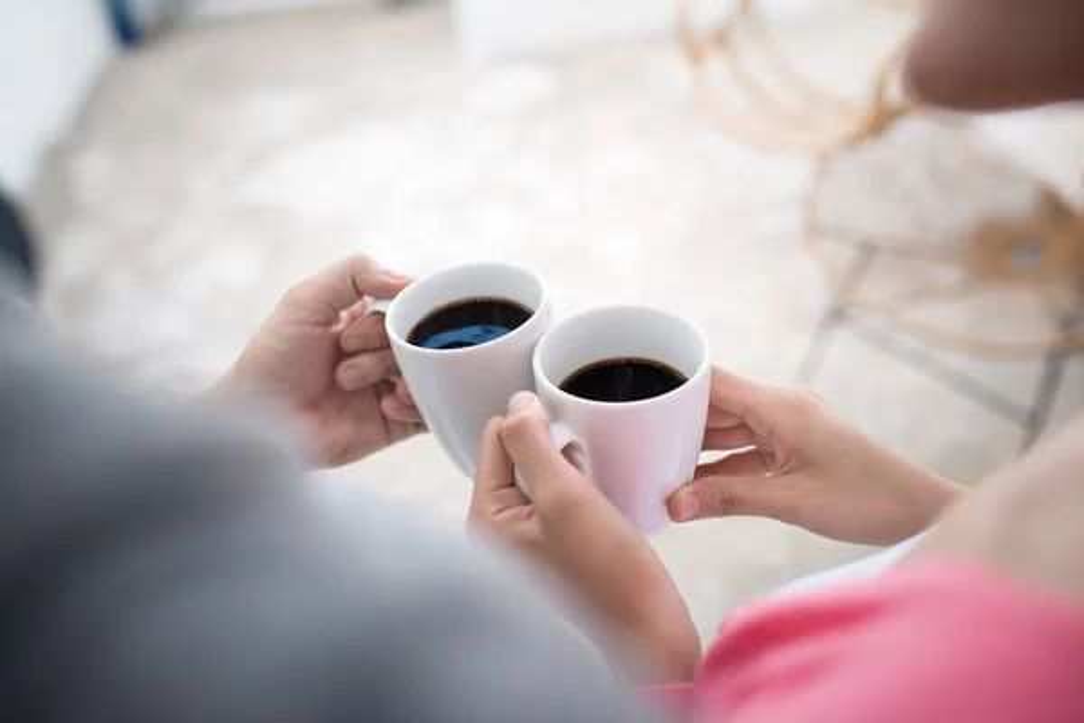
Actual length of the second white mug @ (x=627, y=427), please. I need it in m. 0.105 m.
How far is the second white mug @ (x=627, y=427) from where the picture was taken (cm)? 65.6 cm.
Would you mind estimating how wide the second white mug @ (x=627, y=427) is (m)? 0.075 m.
